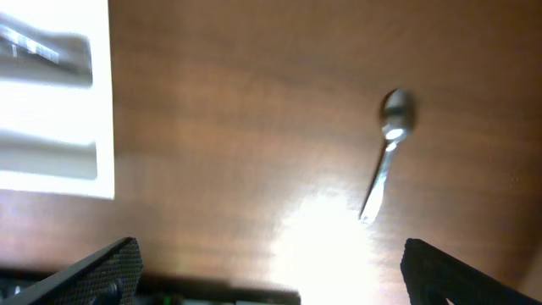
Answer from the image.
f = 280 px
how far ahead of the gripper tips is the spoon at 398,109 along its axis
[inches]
about 10.3 inches

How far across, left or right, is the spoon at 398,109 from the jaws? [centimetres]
16.1 centimetres to the right

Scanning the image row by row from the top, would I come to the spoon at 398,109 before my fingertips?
yes

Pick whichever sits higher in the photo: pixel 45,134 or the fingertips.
pixel 45,134

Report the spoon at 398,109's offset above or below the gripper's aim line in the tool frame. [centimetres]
2.3 centimetres down

